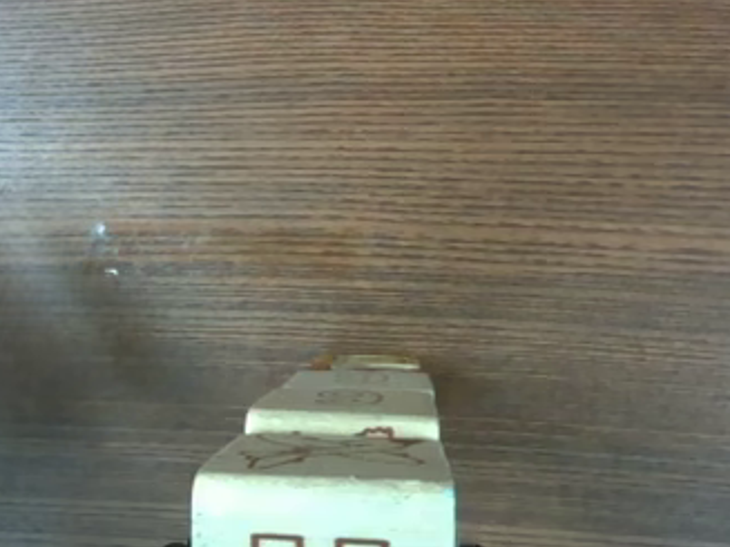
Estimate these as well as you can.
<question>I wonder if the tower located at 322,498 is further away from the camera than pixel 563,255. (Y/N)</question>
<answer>N</answer>
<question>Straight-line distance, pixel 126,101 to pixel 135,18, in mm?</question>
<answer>The distance separating pixel 126,101 and pixel 135,18 is roughly 27 mm.</answer>
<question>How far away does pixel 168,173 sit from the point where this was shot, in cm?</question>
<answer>Pixel 168,173 has a depth from the camera of 23.5 cm.</answer>
